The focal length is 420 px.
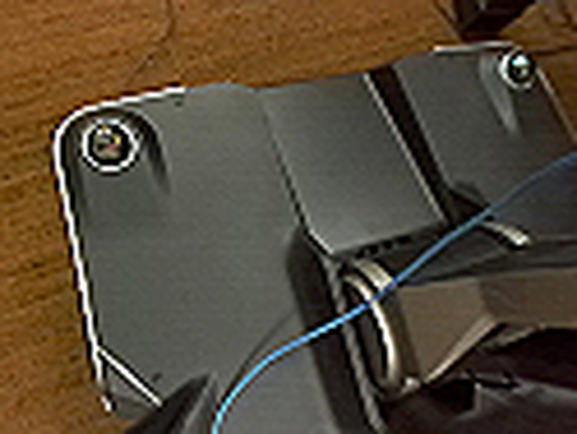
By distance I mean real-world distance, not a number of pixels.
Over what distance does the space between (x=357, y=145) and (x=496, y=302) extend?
11.77 inches

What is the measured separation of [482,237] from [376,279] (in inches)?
4.75

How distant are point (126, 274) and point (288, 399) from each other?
19.1 centimetres

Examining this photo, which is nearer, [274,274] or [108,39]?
[274,274]

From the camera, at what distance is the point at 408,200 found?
20.60 inches

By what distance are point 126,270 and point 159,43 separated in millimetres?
382

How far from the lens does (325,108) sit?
53.2 cm

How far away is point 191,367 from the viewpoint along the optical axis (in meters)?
0.387

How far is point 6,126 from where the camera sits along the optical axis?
48.5cm

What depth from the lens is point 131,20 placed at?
657 millimetres

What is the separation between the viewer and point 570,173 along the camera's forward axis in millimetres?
585

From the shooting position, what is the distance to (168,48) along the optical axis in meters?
0.617

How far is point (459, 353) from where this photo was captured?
303 millimetres

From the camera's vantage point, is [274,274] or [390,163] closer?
[274,274]

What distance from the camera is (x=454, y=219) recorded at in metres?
0.510

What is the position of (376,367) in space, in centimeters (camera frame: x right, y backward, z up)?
(7.4, -35.9, -12.8)

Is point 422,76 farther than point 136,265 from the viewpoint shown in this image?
Yes

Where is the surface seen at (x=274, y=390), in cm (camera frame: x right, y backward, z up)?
(-1.3, -38.3, -15.9)

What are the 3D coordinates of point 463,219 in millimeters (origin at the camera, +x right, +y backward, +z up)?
(210, -508, -3)

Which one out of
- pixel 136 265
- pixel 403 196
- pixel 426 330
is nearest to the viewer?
pixel 426 330

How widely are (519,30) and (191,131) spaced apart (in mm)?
861

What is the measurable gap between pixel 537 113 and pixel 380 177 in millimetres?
264

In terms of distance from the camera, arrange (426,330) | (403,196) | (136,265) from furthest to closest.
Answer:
(403,196)
(136,265)
(426,330)
